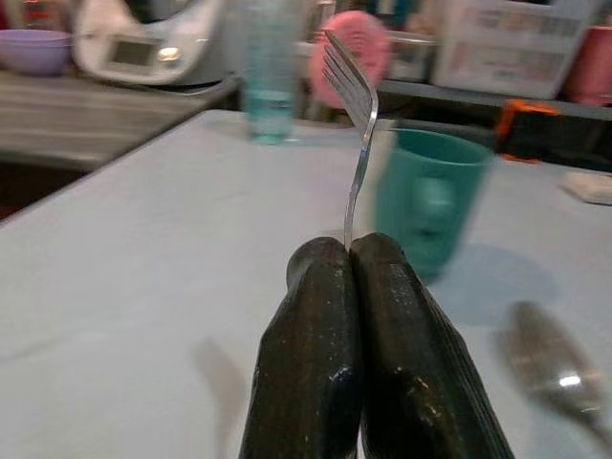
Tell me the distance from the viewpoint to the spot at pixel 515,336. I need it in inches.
9.6 inches
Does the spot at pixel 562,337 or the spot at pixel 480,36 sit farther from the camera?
the spot at pixel 480,36
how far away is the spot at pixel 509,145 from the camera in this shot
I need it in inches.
25.5 inches
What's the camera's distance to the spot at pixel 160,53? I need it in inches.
31.2 inches
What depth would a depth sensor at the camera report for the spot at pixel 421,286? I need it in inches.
2.9 inches
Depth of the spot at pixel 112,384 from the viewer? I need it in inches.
7.0 inches
